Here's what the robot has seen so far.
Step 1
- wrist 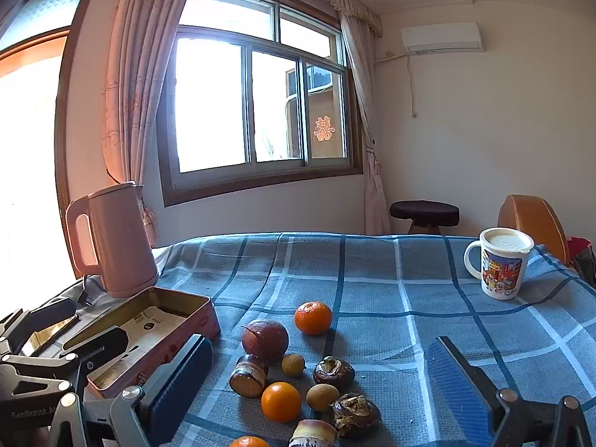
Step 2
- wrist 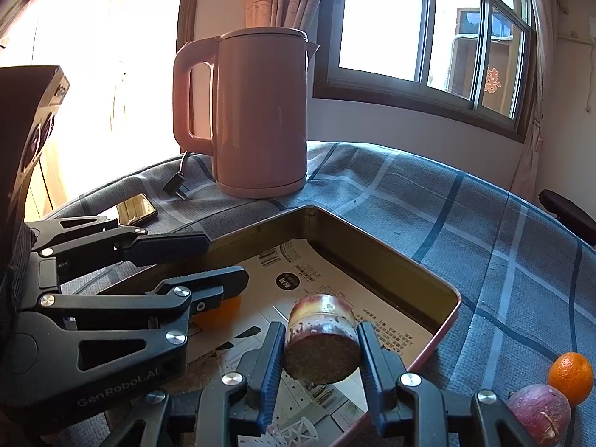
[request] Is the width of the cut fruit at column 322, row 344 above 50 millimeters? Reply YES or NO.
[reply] NO.
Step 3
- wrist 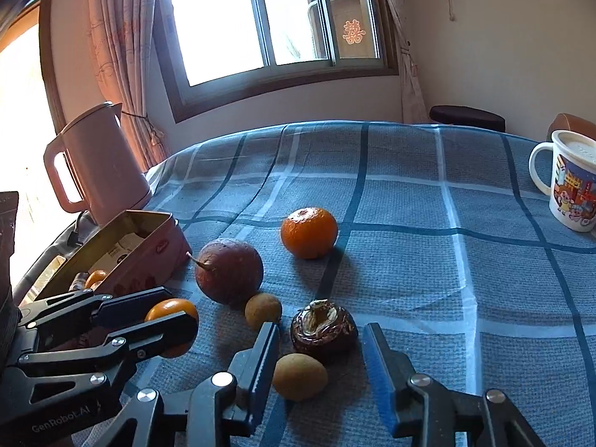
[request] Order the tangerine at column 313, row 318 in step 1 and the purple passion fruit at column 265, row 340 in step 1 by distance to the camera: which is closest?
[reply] The purple passion fruit.
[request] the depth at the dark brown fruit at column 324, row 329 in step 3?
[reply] Roughly 142 millimeters.
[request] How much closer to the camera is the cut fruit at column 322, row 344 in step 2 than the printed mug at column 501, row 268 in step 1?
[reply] 239 millimeters.
